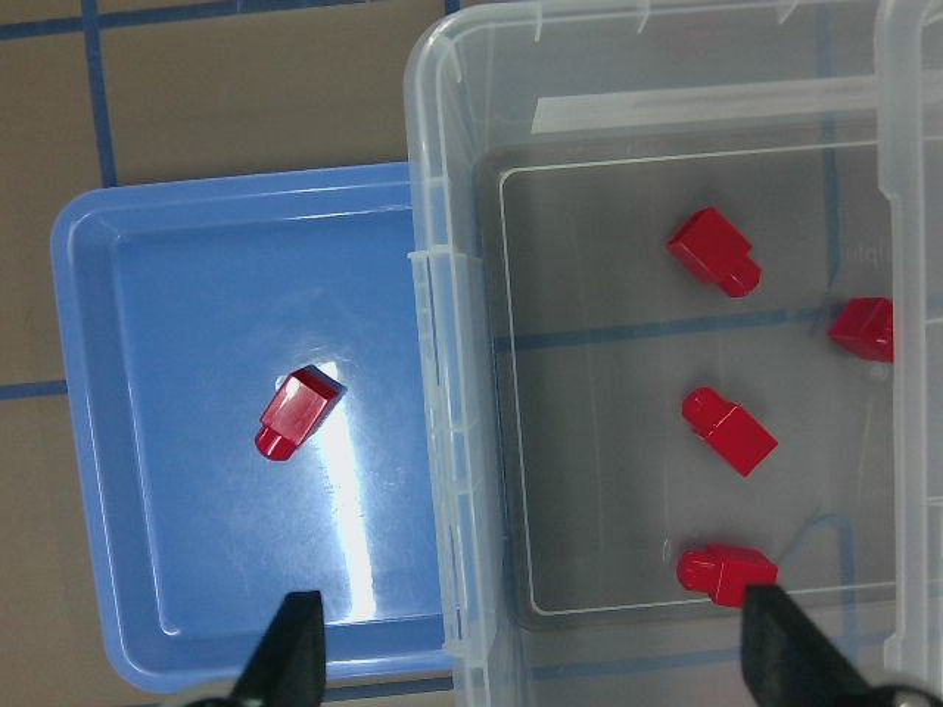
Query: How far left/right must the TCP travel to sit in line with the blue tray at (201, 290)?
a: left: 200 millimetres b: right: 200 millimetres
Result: a
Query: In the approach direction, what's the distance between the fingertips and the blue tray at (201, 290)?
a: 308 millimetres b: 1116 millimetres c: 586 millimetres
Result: a
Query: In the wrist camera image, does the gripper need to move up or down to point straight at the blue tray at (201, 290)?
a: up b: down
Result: a
